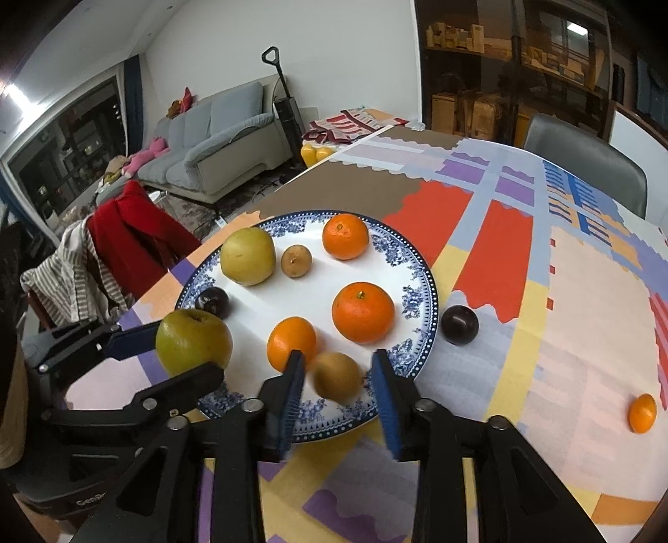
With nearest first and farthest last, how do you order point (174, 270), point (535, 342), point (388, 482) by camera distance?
point (388, 482) < point (535, 342) < point (174, 270)

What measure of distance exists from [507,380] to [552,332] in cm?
6.5

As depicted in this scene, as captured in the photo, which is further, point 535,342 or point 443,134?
point 443,134

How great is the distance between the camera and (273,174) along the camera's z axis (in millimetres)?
2030

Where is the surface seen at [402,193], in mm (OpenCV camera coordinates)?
(79, -116, 296)

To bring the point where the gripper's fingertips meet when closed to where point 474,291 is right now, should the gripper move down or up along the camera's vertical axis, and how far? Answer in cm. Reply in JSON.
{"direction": "up", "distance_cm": 3.3}

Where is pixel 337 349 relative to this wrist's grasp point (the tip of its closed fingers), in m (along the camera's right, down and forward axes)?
(-0.002, 0.005, 0.042)

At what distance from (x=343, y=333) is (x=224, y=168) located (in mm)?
1774

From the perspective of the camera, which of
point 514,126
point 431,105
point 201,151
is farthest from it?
point 201,151

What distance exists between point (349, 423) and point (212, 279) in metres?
0.177

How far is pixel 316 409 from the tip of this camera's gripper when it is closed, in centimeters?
3.9

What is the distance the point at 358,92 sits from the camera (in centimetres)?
129.4

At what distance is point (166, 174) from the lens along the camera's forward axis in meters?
1.780

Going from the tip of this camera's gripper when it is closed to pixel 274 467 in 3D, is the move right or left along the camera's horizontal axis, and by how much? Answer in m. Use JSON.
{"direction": "left", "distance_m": 0.040}

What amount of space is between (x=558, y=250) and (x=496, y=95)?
1.103m

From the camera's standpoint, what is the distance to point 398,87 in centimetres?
114.2

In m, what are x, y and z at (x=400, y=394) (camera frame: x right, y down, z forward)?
(0.023, 0.039, 0.087)

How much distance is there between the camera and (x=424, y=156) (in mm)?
371

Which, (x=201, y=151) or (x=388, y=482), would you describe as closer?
(x=388, y=482)

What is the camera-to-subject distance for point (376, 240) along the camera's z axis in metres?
0.227

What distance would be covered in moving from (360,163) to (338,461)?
0.382 metres

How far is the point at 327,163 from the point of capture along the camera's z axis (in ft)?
1.252

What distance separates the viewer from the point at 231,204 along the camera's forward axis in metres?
1.804

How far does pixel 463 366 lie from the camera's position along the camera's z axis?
0.153m

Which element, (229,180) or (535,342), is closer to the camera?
(535,342)

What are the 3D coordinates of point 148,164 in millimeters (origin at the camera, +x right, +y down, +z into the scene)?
(-2379, -1547, 2287)

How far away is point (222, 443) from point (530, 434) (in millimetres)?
173
